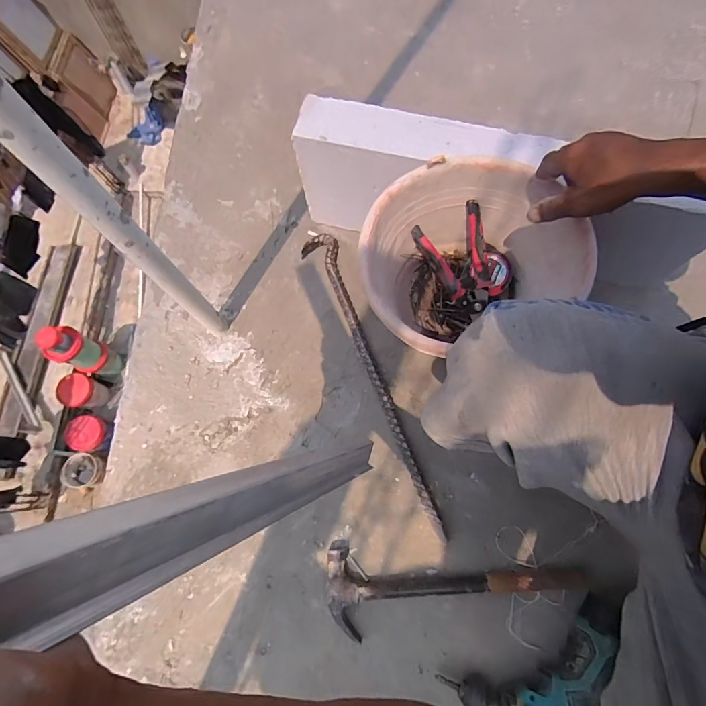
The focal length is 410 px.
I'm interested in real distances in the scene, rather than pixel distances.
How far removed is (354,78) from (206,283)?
0.551m

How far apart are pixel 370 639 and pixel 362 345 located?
42.3 cm

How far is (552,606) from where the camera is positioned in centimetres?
53.7

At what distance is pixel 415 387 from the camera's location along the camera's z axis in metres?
0.653

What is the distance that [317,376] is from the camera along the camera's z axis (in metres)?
0.665

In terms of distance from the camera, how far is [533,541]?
569mm

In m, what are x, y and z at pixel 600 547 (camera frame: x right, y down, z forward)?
(0.350, 0.276, 0.549)

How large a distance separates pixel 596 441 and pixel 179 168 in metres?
0.842

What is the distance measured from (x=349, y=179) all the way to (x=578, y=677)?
0.737 metres

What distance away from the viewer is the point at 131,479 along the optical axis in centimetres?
62.5

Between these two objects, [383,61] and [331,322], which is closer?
[331,322]

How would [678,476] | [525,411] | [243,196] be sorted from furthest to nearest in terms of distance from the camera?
[243,196] > [678,476] > [525,411]

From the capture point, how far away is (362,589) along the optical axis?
0.543 meters

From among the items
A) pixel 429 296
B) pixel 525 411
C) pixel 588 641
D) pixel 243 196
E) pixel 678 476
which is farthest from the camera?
pixel 243 196

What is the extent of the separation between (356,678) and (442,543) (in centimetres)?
20.6

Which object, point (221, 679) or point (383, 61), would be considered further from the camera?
point (383, 61)

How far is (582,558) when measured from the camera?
54.9cm

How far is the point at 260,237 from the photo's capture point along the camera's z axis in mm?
759

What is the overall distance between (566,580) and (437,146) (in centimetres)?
62.1

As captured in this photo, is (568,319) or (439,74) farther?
(439,74)

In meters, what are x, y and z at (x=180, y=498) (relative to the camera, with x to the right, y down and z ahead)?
(-0.085, 0.073, 0.203)

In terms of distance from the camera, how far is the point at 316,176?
638 mm

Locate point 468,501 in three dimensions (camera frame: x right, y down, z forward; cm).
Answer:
(17.8, 22.9, 60.7)
